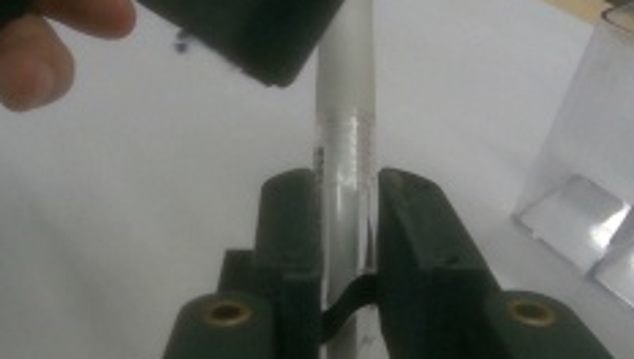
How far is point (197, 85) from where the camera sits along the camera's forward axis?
1.072ft

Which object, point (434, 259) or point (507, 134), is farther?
point (507, 134)

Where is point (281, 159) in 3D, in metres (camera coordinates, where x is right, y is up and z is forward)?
(-0.017, 0.010, 0.289)

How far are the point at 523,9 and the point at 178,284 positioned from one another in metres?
0.337

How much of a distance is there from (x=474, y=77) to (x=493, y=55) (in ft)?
0.106

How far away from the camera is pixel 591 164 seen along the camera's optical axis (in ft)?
0.752

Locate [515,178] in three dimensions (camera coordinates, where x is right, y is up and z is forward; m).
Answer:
(0.098, 0.001, 0.296)

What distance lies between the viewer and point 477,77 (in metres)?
0.363

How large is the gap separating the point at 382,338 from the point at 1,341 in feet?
0.564

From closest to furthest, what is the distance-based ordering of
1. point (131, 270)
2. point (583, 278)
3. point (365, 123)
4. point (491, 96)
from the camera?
point (365, 123)
point (131, 270)
point (583, 278)
point (491, 96)

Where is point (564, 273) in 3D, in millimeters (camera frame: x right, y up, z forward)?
(104, -40, 254)

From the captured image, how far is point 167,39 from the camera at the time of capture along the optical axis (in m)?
0.358

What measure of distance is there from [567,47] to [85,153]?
31.3 cm

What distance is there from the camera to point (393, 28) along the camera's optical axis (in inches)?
15.62

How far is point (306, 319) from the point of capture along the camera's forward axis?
0.069 m

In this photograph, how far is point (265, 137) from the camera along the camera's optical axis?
30.0cm

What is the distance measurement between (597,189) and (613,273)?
0.037 metres

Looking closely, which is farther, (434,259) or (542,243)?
(542,243)

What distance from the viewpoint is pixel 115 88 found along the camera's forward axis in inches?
12.44

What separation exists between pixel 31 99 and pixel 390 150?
7.46 inches

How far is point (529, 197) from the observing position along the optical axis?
26.1 cm

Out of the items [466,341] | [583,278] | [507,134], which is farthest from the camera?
[507,134]

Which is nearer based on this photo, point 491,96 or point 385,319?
point 385,319
